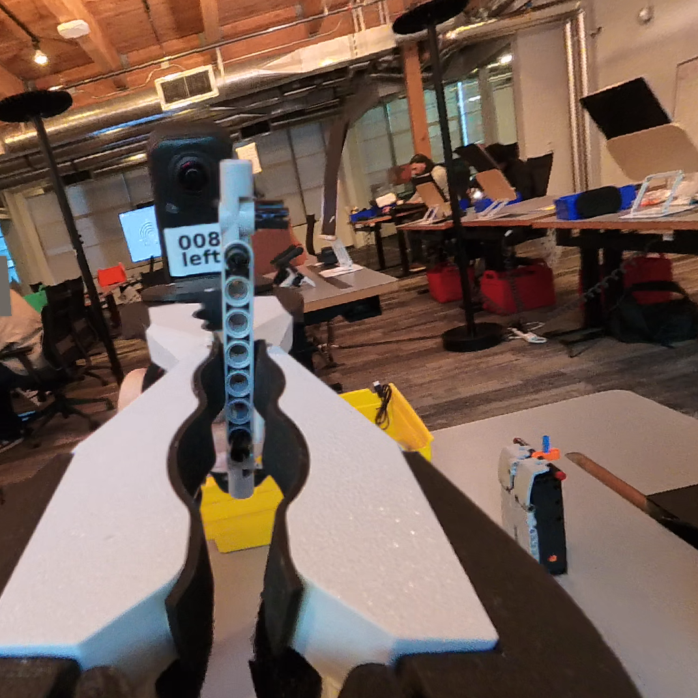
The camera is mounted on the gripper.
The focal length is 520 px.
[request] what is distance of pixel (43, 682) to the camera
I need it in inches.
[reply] 2.0 in.
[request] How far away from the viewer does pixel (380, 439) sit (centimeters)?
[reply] 9.9 cm.
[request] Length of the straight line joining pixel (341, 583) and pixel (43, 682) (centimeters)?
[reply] 3.8 cm.
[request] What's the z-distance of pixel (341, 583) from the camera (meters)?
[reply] 0.070 m.
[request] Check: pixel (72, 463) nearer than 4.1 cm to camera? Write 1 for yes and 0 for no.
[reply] 0
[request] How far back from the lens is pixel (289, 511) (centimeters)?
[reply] 8.0 cm.
